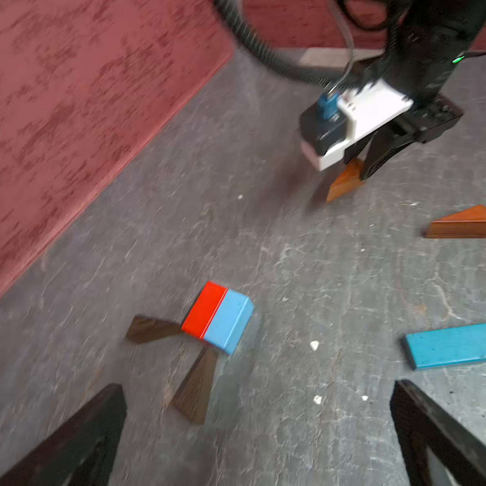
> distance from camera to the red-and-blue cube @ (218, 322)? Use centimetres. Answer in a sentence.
The red-and-blue cube @ (218, 322) appears at a camera distance of 30.0 cm.
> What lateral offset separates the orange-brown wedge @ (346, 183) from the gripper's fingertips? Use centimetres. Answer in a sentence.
The left/right gap between the gripper fingers and the orange-brown wedge @ (346, 183) measures 10.6 cm to the right.
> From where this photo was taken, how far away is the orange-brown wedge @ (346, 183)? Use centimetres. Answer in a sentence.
The orange-brown wedge @ (346, 183) has a depth from the camera of 33.3 cm.
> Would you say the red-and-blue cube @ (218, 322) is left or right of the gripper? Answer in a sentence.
Relative to the end effector, the red-and-blue cube @ (218, 322) falls on the left.
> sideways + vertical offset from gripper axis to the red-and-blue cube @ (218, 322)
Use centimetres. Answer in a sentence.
The in-plane displacement from the gripper axis to the red-and-blue cube @ (218, 322) amounts to 4.5 cm to the left and 12.2 cm down.
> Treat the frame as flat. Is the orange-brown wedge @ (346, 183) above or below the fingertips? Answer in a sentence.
The orange-brown wedge @ (346, 183) appears above the fingertips in the frame.
